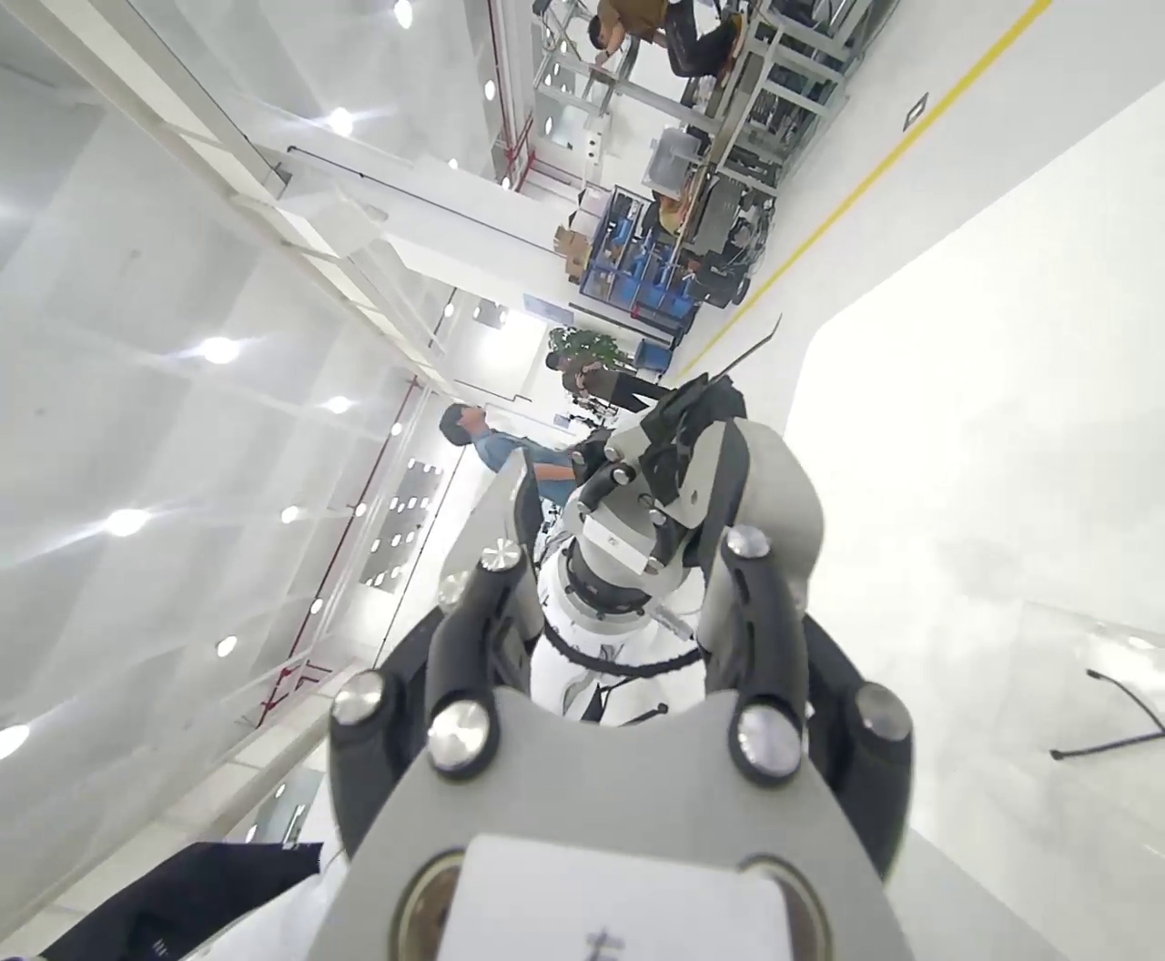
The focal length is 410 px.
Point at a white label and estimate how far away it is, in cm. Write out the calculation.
Pixel: (528, 899)
Opposite edges: (454, 898), (782, 898)
Size in the image = 782 - 454 = 328 px
True size ≈ 3.7 cm
Distance from the camera = focal length × true size / size in the image = 410 × 3.7 / 328 = 4.6 cm
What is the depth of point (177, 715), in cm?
429.7
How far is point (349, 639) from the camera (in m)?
6.214
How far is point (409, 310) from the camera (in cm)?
570.2
